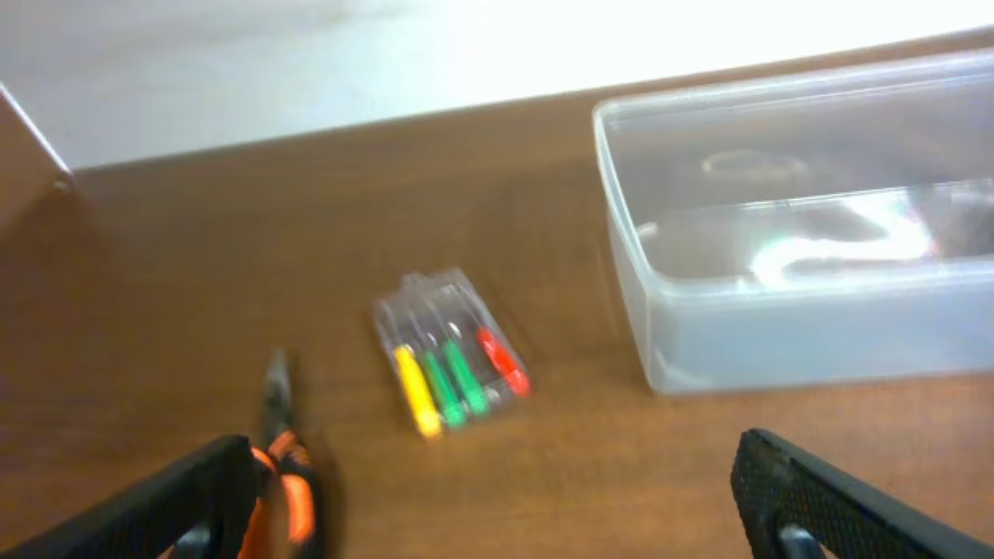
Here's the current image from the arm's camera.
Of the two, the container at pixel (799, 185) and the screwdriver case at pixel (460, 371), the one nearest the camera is the screwdriver case.
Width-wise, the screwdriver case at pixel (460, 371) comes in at 2.8 in.
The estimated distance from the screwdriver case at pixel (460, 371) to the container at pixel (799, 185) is 11.5 in.
